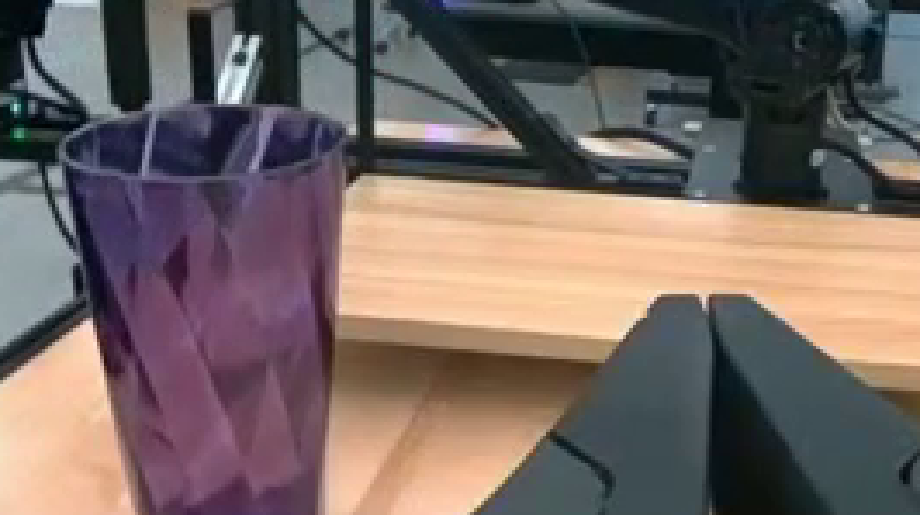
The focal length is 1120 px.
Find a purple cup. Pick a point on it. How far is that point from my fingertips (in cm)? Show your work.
Where the fingertips would meet: pixel (720, 334), depth ≈ 10.9 cm
Purple cup: pixel (205, 336), depth ≈ 34.4 cm
Ahead = object depth - fingertip depth = 34.4 - 10.9 = 23.5 cm
Right of the fingertips ≈ -13.6 cm
Down from the fingertips ≈ 4.1 cm
Distance = √(ahead² + right² + down²) = √(23.5² + (-13.6)² + 4.1²) = 27.5 cm
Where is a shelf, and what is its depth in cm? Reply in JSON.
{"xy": [731, 250], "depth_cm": 60.5}
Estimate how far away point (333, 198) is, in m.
0.368
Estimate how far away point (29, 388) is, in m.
0.503
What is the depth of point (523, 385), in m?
0.518
